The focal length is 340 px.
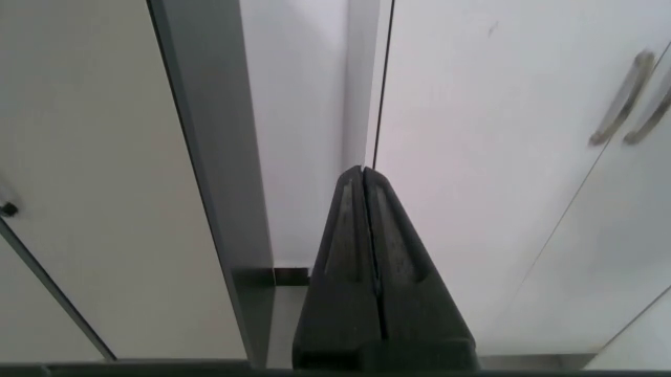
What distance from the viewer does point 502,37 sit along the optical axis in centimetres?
28.5

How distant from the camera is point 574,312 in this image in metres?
0.536

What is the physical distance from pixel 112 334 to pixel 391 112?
0.513m

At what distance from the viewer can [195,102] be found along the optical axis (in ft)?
1.100

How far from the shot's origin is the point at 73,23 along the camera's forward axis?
0.267 meters

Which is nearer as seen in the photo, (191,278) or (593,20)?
(593,20)

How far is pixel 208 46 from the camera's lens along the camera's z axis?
1.235 feet

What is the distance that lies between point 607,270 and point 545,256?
118mm

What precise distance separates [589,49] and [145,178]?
1.414ft

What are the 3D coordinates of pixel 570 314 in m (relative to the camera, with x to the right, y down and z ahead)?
(0.376, 0.192, 0.540)

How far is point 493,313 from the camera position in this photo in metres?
0.519

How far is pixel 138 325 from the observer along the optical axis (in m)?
0.497

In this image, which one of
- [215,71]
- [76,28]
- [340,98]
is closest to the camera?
[76,28]

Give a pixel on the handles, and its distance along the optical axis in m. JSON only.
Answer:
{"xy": [628, 100], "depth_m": 0.323}

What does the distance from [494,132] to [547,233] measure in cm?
17.5

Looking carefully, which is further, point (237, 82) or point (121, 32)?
point (237, 82)

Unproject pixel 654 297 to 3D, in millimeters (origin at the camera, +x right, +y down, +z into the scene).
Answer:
(506, 165, 538)

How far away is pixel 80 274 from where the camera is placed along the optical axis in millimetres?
430
